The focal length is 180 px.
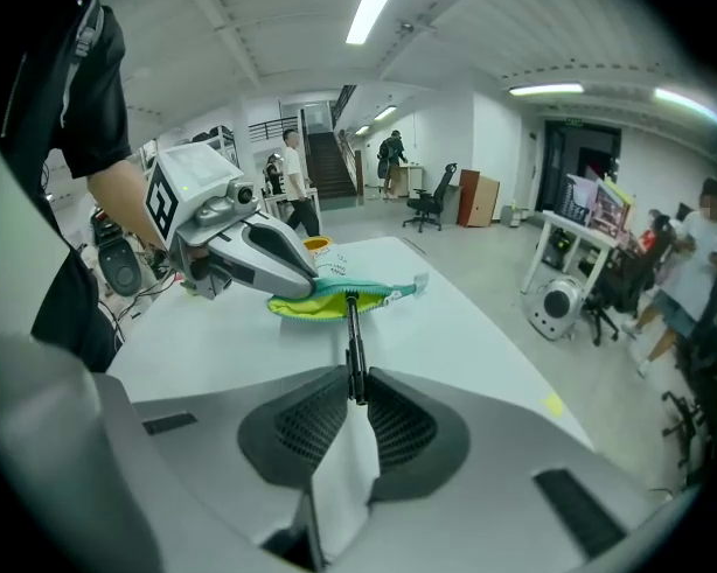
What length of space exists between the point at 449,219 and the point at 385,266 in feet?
10.79

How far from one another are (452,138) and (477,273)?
2.79 meters

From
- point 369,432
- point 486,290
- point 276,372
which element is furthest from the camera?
point 486,290

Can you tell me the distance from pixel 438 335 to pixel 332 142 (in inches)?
297.54

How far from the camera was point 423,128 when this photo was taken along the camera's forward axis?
10.023 feet

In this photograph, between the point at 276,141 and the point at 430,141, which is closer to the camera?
the point at 430,141

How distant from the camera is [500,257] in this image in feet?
6.23

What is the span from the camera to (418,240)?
243.7 centimetres

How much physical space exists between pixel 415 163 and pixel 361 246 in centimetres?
457.7

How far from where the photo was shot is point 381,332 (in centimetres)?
23.6

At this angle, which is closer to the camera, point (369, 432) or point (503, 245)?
point (369, 432)

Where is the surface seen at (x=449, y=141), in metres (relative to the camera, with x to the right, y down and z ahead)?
(1.724, -2.750, 2.588)

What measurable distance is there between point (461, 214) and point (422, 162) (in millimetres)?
1733

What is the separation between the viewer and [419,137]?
325.6 cm

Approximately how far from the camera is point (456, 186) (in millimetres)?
2642

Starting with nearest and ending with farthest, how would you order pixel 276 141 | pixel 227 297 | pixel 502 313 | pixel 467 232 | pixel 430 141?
pixel 227 297 < pixel 502 313 < pixel 467 232 < pixel 430 141 < pixel 276 141

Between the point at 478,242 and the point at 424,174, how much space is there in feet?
7.61

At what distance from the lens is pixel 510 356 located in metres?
0.18

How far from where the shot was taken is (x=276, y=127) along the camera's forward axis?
433.5 centimetres

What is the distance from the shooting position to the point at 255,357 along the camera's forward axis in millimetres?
210

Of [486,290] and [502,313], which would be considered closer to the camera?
[502,313]

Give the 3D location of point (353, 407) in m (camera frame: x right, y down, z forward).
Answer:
(-0.005, 0.122, 0.158)

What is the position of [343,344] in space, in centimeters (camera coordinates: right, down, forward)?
(-1.9, 7.6, 22.4)
